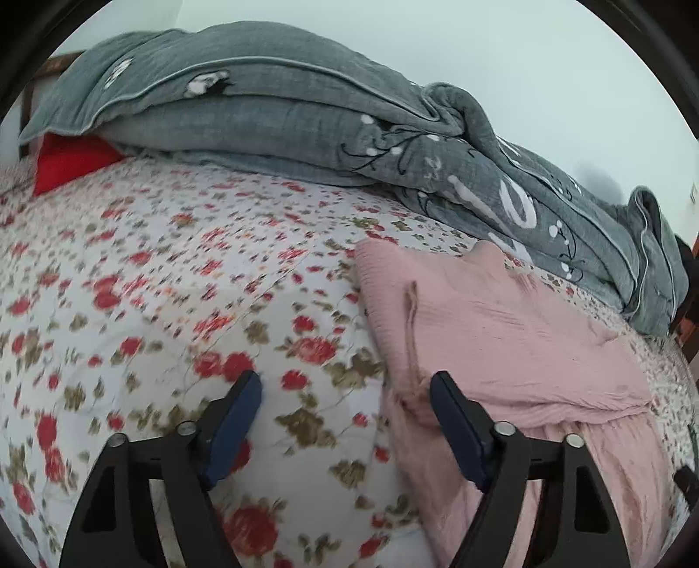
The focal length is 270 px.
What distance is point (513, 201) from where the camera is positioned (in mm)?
337

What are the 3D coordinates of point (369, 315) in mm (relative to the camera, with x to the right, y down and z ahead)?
(15, 7, 169)

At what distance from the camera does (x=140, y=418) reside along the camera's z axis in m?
0.08

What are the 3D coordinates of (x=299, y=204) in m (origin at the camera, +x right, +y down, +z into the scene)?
(-0.058, -0.124, 0.315)

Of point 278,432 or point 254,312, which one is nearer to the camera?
point 278,432

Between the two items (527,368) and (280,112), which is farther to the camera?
(280,112)

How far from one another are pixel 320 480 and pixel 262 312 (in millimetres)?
99

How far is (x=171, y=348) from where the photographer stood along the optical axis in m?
0.12

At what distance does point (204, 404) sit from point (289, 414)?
0.04 m

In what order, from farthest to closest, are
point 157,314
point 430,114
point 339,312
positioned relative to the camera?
point 430,114
point 339,312
point 157,314

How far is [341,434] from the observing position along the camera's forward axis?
110 mm

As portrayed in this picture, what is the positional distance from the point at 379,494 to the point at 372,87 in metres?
0.45

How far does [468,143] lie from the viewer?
348 millimetres

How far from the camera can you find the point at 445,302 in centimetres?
15.8

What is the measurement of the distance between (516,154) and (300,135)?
44.2 centimetres

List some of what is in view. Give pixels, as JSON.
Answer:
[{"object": "red cushion", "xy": [70, 162]}]

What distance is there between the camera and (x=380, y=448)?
0.11 meters

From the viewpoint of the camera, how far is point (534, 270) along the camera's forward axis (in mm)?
364
